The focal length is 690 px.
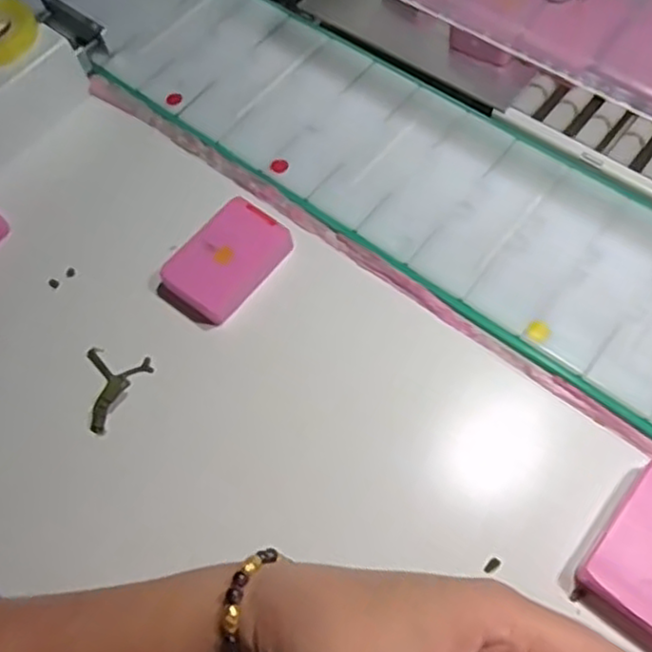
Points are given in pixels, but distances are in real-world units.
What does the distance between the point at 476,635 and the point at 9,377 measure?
33.2cm

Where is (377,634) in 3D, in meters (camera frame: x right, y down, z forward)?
(0.016, 0.093, 0.205)

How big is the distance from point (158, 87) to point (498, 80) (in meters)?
0.23

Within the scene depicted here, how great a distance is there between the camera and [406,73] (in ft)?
1.54

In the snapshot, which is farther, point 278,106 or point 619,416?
point 278,106

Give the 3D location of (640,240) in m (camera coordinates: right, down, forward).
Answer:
(0.178, -0.048, 0.382)

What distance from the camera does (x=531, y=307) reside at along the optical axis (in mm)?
373

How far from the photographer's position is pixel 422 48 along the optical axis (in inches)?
19.12

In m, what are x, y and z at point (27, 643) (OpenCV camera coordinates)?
(-0.110, 0.118, 0.263)

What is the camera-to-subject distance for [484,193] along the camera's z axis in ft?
1.34

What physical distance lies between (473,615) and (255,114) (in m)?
0.35

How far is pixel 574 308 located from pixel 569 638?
0.686ft

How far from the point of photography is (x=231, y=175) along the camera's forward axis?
0.45m

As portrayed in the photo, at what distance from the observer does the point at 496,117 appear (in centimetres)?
44.5

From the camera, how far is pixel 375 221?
41.0cm

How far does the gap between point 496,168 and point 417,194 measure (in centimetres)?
5.1

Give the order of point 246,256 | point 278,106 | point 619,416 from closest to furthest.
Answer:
point 619,416
point 246,256
point 278,106

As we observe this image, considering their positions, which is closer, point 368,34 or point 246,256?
point 246,256

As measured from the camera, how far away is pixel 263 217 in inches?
16.15

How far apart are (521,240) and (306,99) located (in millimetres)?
172

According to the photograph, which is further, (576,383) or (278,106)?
(278,106)

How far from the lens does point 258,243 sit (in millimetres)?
403

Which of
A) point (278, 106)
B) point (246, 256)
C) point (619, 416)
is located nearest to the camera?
point (619, 416)
